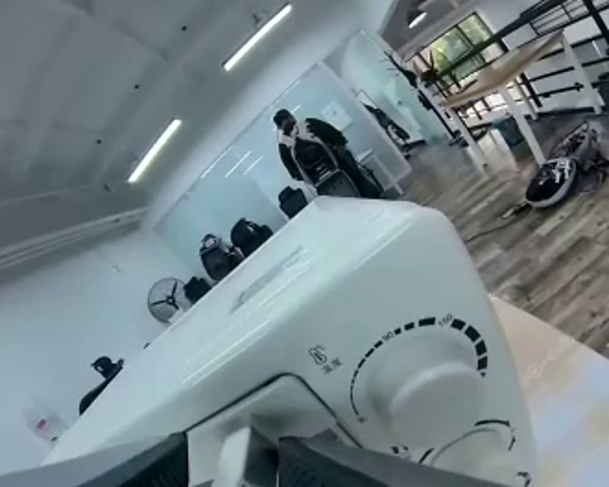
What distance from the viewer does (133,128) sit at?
435.9 centimetres

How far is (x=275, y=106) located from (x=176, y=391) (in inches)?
209.25

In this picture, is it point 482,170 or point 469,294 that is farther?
point 482,170

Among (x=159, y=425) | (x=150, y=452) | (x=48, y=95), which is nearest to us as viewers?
(x=150, y=452)

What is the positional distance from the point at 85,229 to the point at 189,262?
2.171 m

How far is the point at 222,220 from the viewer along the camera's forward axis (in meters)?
5.134

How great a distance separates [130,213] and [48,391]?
11.798 feet

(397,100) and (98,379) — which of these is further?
(397,100)

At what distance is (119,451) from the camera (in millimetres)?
57

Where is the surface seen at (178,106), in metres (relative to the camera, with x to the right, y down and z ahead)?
(-2.239, -2.702, 4.822)

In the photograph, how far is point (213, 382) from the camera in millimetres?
92

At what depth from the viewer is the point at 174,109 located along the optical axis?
16.114 feet

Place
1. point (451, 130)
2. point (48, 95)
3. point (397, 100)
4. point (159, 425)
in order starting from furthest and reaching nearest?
point (397, 100) → point (451, 130) → point (48, 95) → point (159, 425)

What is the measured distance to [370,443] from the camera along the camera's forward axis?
0.357 ft

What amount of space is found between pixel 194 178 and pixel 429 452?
551.4cm

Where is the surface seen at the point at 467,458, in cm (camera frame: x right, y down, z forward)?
(9.2, 10.4, 11.5)

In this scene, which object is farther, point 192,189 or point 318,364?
point 192,189

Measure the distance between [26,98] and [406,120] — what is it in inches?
216.66

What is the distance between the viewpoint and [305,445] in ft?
0.255

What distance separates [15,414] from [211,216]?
4377mm

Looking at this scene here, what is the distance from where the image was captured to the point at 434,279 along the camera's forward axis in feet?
0.308

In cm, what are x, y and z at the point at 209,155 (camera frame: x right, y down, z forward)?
(-167.9, -166.8, 496.3)

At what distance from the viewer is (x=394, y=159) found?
15.866 ft
